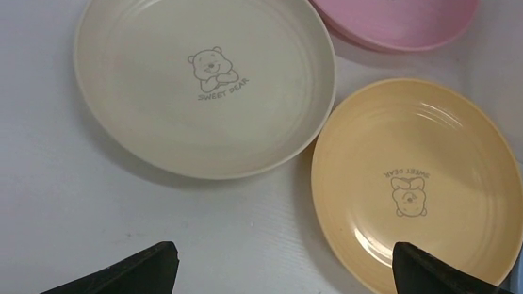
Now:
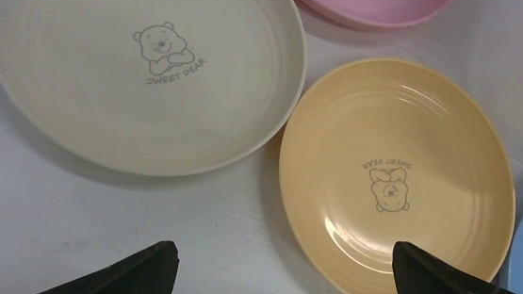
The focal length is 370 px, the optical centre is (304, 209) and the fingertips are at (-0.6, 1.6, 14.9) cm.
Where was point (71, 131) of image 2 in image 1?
[135, 138]
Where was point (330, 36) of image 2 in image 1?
[359, 58]
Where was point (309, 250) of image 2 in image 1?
[336, 248]
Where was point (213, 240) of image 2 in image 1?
[250, 237]
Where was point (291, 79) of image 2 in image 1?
[322, 97]
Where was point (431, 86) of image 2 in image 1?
[448, 103]
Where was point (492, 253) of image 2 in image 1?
[503, 257]
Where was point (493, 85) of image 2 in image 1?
[505, 102]
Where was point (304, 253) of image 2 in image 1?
[332, 250]
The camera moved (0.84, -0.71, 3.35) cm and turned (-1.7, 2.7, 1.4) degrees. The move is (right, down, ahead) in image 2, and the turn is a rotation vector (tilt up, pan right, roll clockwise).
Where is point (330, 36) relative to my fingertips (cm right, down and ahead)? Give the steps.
Match in image 1: (359, 58)
Lens distortion: small
Corrected for the turn = (359, 58) rotated by (1.7, -2.7, -1.4) degrees = (338, 45)
Parallax in y = 45 − 36 = 9 px, too small to triangulate
Depth ≈ 30.9 cm
Right of the camera ≈ 2.2 cm
Down from the camera ≈ -14.6 cm
Offset = (right, down, depth) − fingertips = (2.2, -14.6, 30.9) − (-0.6, 1.6, 14.9) = (2.8, -16.2, 16.0) cm
Between the fingers? no
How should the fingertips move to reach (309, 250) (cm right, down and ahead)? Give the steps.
Match in image 1: (336, 248)
Lens distortion: small
Corrected for the turn = (336, 248) rotated by (1.7, -2.7, -1.4) degrees = (319, 236)
Parallax in y = 236 − 250 = -14 px
Pixels from centre = 236 − 209 = 27 px
Depth = (focal length × move down − pixels from centre × move ahead) / parallax = (370 × (-0.71) − 27 × 3.35) / (-14) = (-262.7 − 90.45) / (-14) = -353.15 / (-14) = 25.2 cm
Right of the camera = (x − centre x) × depth / focal length = (309 − 304) × 25.2 / 370 = 0.3 cm
Down from the camera = (y − centre y) × depth / focal length = (250 − 209) × 25.2 / 370 = 2.8 cm
Offset = (right, down, depth) − fingertips = (0.3, 2.8, 25.2) − (-0.6, 1.6, 14.9) = (0.9, 1.2, 10.3) cm
Between the fingers? no
